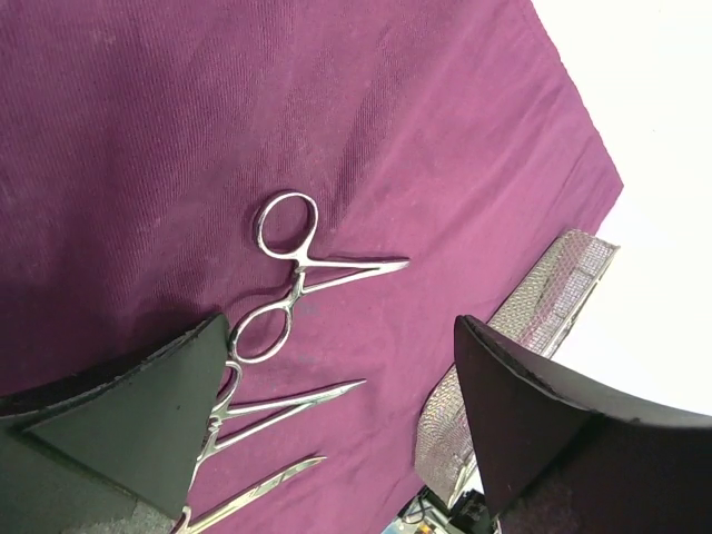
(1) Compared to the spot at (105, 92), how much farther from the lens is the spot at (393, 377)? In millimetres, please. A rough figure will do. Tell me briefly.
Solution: Looks like 240 mm.
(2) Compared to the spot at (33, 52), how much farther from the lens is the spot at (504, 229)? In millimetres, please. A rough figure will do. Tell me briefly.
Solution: Looks like 281 mm.
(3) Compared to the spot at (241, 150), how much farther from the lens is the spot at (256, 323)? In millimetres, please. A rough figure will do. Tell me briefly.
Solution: Looks like 44 mm.
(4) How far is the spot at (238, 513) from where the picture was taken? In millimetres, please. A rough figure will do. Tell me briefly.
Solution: About 238 mm from the camera.
